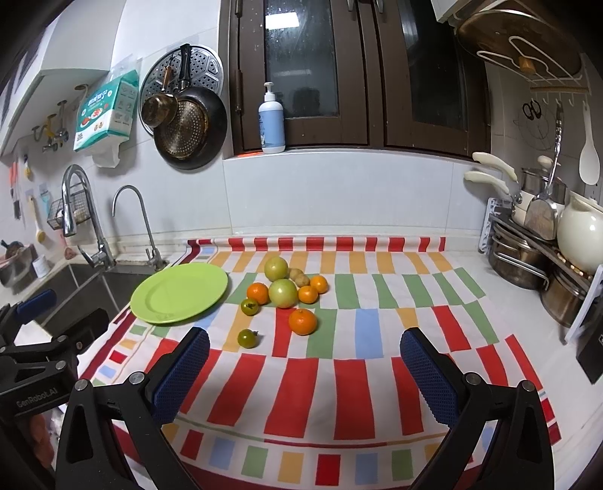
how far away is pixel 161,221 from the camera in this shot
619 mm
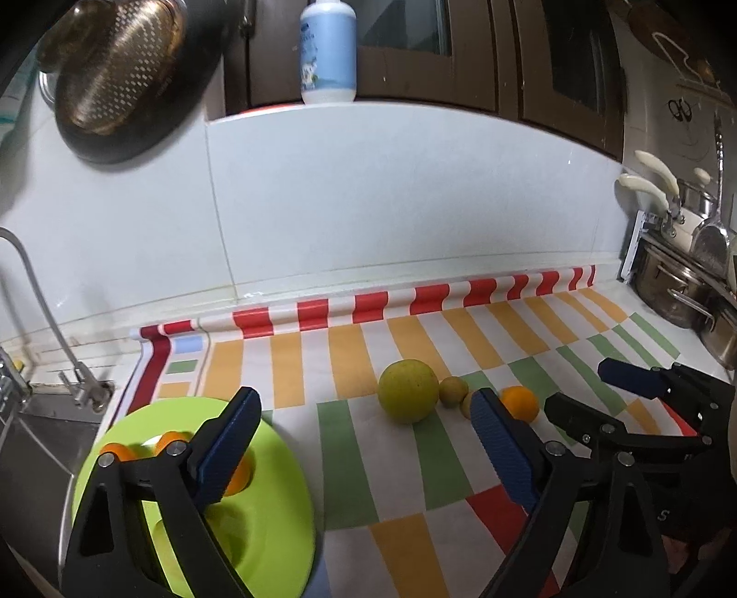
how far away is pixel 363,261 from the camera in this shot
320 mm
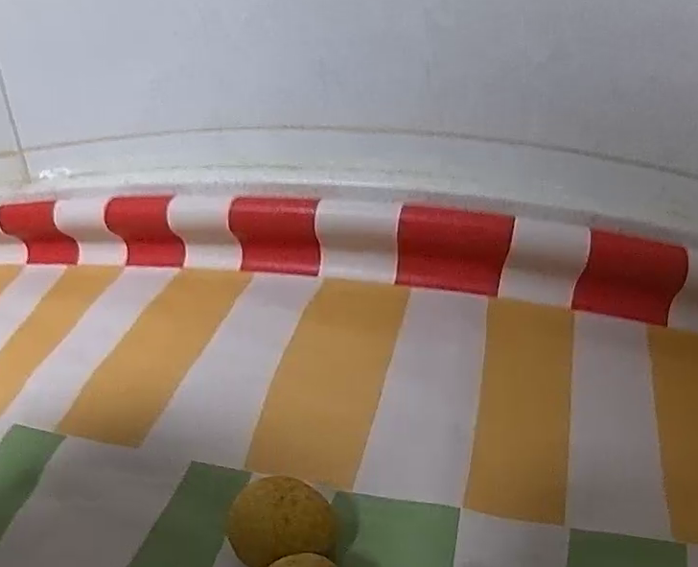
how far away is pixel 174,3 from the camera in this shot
228 mm
